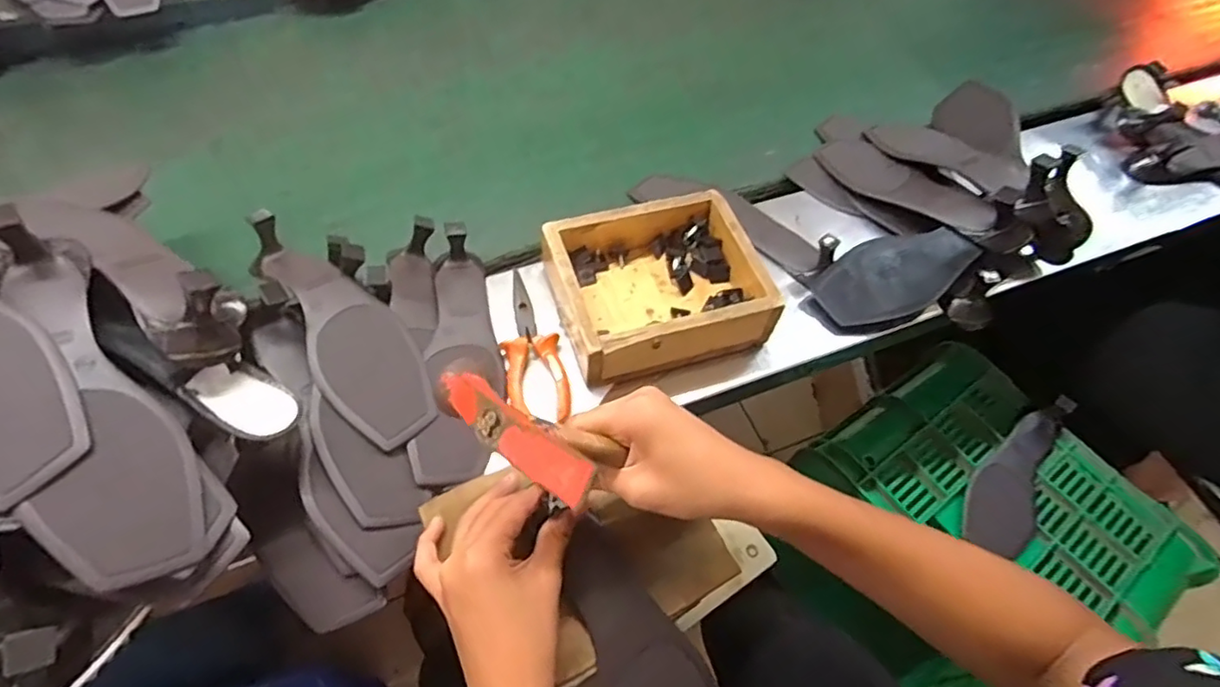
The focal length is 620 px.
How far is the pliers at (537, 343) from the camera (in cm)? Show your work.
Opposite edges: (513, 269), (560, 422)
True size parallel to the image plane: about 14.4 cm
Apparent size = sqrt((560 - 513)^2 + (422 - 269)^2) = 160 px
Depth = focal length * true size / apparent size = 620 * 14.4 / 160 = 55.8 cm
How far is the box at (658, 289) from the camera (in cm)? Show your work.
Opposite edges: (556, 309), (761, 257)
True size parallel to the image plane: about 19.6 cm
Apparent size = sqrt((761 - 556)^2 + (309 - 257)^2) = 211 px
Depth = focal length * true size / apparent size = 620 * 19.6 / 211 = 57.6 cm
